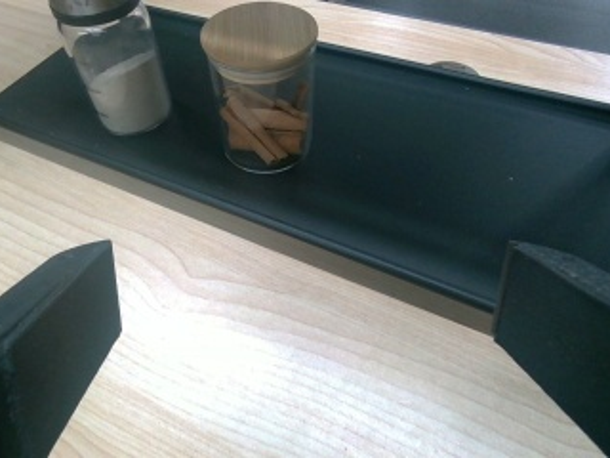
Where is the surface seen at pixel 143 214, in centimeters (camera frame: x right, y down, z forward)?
(-10.9, -1.0, 27.1)

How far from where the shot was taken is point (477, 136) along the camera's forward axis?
302 millimetres

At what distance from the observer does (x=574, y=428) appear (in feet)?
0.66

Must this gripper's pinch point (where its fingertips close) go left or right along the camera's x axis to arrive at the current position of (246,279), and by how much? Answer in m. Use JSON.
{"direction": "left", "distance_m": 0.033}

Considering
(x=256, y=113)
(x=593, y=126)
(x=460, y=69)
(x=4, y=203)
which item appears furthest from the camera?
(x=460, y=69)

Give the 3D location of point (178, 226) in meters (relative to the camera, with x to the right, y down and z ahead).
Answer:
(-0.083, -0.002, 0.265)

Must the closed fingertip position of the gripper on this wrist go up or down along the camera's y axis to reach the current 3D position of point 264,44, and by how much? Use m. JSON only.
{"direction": "up", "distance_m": 0.106}

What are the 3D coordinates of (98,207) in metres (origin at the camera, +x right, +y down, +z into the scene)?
(-0.143, -0.015, 0.274)

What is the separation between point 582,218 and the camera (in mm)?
260

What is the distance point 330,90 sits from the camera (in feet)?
1.09

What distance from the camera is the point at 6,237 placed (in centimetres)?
25.3

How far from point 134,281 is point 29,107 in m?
0.20

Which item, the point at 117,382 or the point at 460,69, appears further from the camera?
the point at 460,69

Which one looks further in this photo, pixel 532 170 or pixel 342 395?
pixel 532 170

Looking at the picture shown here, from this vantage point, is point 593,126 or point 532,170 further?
point 593,126

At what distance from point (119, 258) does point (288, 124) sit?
0.13 m

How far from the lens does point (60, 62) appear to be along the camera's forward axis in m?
0.36

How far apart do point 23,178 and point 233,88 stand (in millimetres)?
180

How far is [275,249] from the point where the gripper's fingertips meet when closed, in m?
0.14

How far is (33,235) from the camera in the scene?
25.6 centimetres

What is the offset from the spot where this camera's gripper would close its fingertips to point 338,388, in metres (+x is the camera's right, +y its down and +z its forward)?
(0.017, 0.072, 0.095)

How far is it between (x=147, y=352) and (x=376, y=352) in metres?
0.12

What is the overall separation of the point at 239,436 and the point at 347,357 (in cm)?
6.6

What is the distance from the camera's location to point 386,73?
34.6 centimetres

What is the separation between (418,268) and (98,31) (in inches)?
9.37

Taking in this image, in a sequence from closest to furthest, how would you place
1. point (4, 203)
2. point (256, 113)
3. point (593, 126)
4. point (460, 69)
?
point (256, 113) → point (4, 203) → point (593, 126) → point (460, 69)

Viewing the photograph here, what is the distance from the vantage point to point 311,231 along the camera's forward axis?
25.0cm
